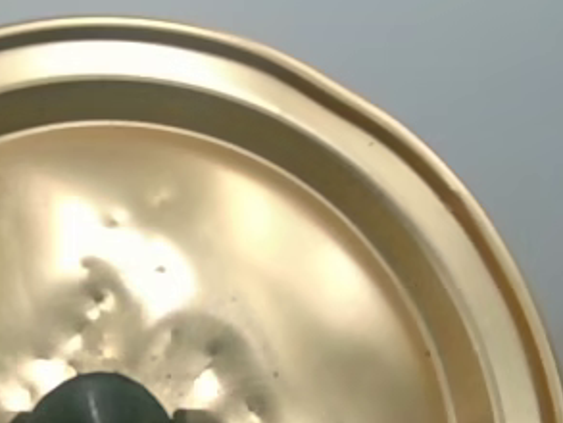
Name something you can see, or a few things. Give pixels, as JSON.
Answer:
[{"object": "lid", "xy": [131, 229]}]

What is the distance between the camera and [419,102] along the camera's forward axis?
397 mm

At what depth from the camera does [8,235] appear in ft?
0.518

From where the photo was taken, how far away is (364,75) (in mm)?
381

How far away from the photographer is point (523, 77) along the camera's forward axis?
1.370ft

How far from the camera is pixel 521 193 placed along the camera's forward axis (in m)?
0.437

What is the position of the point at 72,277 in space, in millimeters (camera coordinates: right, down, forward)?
(-46, 14, 158)

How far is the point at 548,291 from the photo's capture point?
0.462 metres

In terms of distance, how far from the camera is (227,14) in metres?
0.347

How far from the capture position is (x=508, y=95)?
41.6 cm
